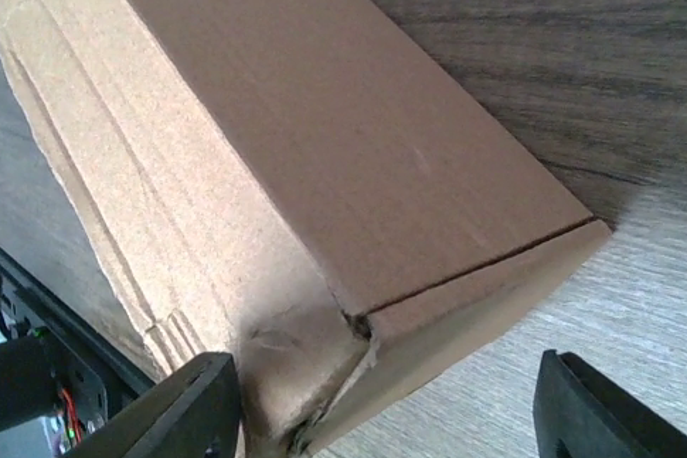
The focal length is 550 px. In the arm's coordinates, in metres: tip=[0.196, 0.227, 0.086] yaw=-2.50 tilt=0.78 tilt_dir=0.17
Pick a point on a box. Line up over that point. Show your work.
Box: pixel (301, 204)
Spot straight below the gripper: (387, 383)
Offset right in the picture ≈ -0.009 m
Offset up in the picture ≈ 0.032 m
Picture right, in the arm's axes = (cos(yaw), sin(yaw)) = (cos(-2.50), sin(-2.50)) = (-0.801, -0.598)
Picture up, in the arm's axes = (-sin(yaw), cos(yaw)) = (0.598, -0.801)
Move = offset right * picture right + offset up * picture up = -0.009 * (-0.801, -0.598) + 0.032 * (0.598, -0.801) = (0.026, -0.020) m
New position = tip + move = (0.196, 0.227) + (0.026, -0.020) = (0.222, 0.207) m
Distance to move = sqrt(0.026^2 + (-0.020)^2) = 0.033 m
Already lined up (within 0.02 m)? 0.033 >= 0.02, so no
